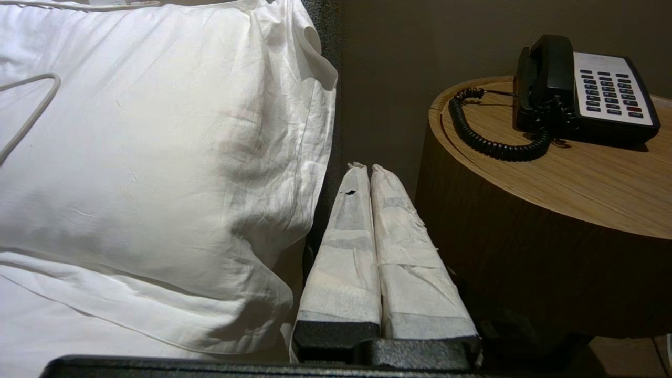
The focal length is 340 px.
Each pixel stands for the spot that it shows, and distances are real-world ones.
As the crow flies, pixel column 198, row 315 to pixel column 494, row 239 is 31.1 cm.
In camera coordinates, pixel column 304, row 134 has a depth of 42.3 cm.
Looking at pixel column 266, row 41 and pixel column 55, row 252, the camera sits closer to pixel column 55, row 252.
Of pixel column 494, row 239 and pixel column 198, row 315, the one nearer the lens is pixel column 198, row 315.
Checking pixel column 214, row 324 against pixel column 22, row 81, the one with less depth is pixel column 214, row 324.
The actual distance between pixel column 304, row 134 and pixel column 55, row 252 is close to 26.9 cm.
